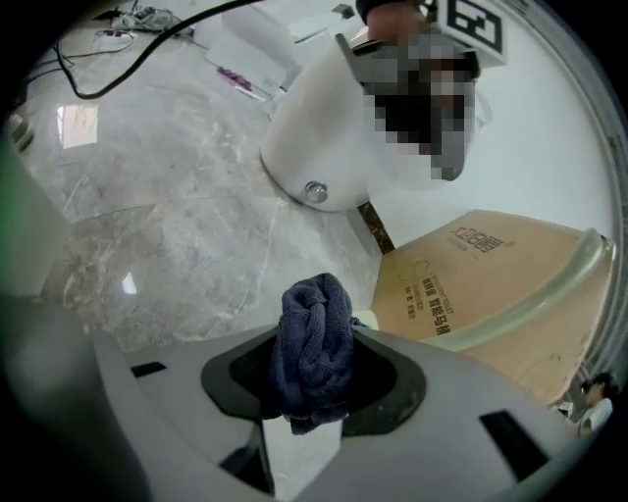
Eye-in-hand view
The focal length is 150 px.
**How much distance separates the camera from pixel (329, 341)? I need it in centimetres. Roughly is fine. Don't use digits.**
Eight centimetres

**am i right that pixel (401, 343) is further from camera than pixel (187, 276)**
No

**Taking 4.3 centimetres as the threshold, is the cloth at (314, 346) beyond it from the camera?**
Yes

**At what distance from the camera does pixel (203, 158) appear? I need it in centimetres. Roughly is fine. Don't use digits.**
Twenty centimetres

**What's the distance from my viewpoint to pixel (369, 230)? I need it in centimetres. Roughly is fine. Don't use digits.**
Ninety-five centimetres

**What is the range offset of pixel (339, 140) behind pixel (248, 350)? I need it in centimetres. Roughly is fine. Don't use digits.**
Eighteen centimetres

